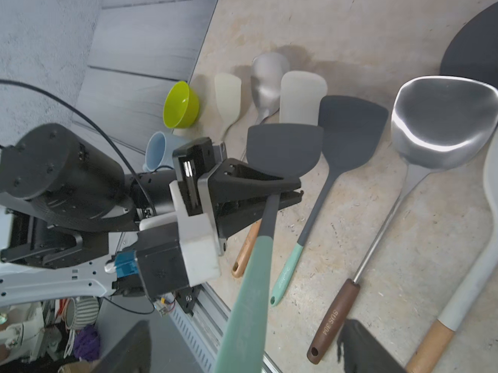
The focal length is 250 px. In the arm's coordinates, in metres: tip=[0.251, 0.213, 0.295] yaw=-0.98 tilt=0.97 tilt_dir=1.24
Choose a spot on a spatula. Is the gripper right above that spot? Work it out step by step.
Spatula: at (249, 289)
Spot straight below the gripper: (406, 276)
Offset right in the image ≈ -0.020 m
Offset up in the image ≈ 0.008 m (as if seen from straight overhead; perspective puts the point's pixel below the landing spot)
Image right, in the arm's axes = (cos(yaw), sin(yaw)) = (cos(-0.98), sin(-0.98)) = (0.557, -0.830)
Image up, in the arm's axes = (-sin(yaw), cos(yaw)) = (0.830, 0.557)
Move = offset right × image right + offset up × image up = -0.020 × (0.557, -0.830) + 0.008 × (0.830, 0.557) = (-0.005, 0.021) m
Target = tip + move = (0.251, 0.213) + (-0.005, 0.021) = (0.246, 0.234) m
Length of the move = √((-0.005)² + 0.021²) = 0.022 m
Lined up (within 0.02 m)? 0.022 ≥ 0.02, so no
